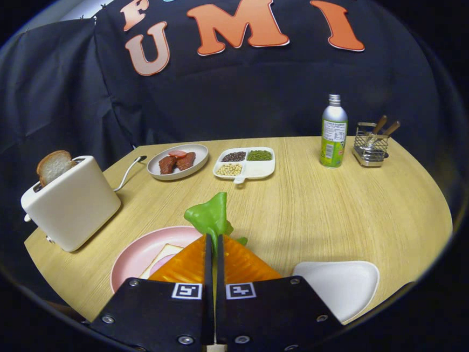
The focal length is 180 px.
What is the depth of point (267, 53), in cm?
50.5
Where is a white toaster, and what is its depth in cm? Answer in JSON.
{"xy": [70, 207], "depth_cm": 25.7}
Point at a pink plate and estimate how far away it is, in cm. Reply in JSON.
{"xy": [135, 258], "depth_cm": 22.7}
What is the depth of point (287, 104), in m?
0.60
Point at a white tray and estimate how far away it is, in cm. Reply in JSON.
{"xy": [257, 169], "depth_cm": 42.5}
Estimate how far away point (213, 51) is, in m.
0.57
